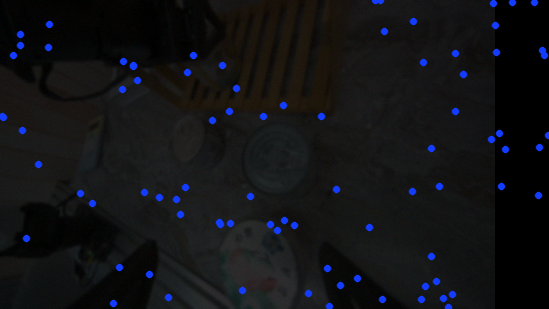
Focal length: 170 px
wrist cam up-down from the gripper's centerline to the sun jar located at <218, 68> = Up: 0.076m
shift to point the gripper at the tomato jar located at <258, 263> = Right: 0.019m / down: 0.069m
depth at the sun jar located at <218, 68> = 0.274m
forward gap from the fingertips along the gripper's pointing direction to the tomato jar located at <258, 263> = 0.037m
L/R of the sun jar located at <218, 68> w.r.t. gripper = Left
